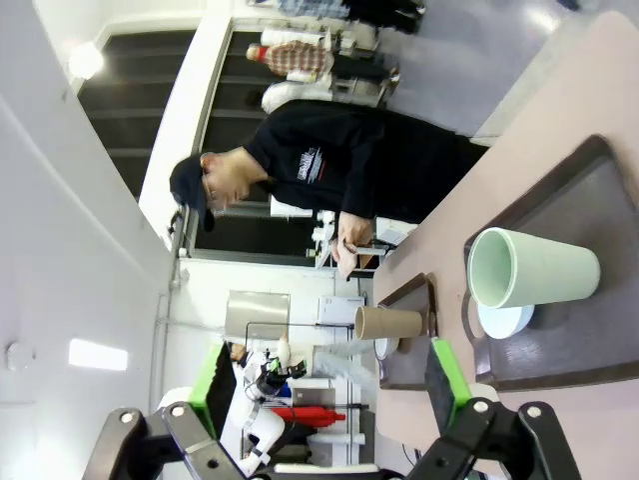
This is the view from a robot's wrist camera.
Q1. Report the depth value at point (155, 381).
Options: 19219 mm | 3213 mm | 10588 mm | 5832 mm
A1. 3213 mm

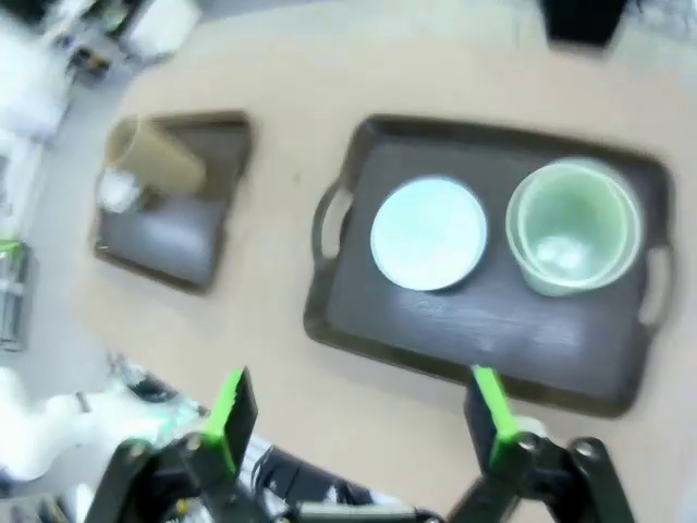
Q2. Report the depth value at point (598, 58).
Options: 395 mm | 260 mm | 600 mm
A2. 395 mm

